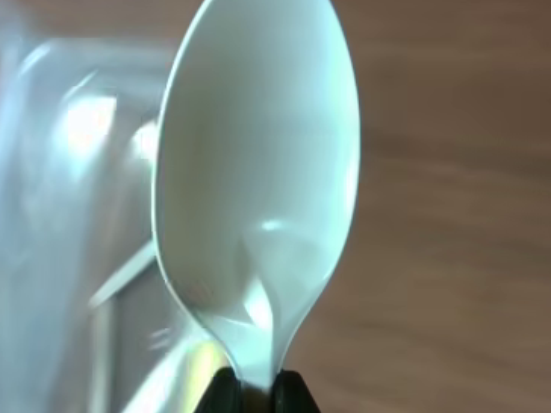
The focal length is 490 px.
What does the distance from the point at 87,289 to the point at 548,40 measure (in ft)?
1.068

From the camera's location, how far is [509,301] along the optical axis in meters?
0.258

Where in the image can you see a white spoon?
(259, 168)

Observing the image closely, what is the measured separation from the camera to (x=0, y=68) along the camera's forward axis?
395mm

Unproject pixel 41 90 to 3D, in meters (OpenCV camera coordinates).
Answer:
(-0.183, -0.091, 0.377)

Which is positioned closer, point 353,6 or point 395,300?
point 395,300

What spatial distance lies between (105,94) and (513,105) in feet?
0.883

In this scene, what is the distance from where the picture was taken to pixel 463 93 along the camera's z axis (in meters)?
0.277

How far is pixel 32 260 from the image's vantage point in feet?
1.189

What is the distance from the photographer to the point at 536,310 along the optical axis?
10.00 inches

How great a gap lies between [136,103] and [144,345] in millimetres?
168

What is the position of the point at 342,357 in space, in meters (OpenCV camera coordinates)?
(0.038, 0.087, 0.282)

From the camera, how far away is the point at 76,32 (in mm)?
372

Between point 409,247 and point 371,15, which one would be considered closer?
point 409,247

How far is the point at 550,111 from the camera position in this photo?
0.262 metres

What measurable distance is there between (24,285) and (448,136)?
0.314 meters

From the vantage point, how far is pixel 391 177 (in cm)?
28.4

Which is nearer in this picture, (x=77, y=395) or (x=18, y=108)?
(x=77, y=395)
